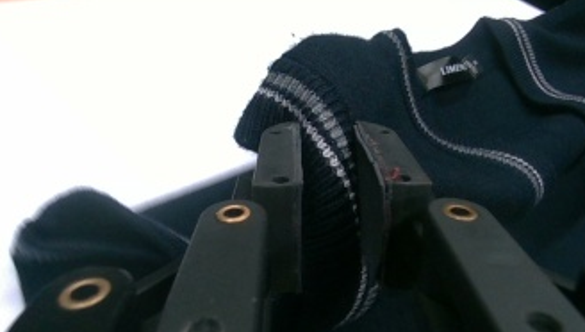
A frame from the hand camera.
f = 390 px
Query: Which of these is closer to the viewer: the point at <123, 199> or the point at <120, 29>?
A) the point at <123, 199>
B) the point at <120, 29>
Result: A)
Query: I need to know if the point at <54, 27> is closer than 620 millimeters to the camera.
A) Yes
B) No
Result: A)
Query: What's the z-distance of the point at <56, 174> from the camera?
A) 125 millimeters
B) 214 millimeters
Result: B)
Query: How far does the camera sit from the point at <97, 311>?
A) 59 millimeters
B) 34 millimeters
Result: A)
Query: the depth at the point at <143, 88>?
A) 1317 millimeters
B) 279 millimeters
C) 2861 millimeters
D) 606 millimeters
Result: B)
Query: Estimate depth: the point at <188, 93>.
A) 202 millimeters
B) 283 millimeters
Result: B)
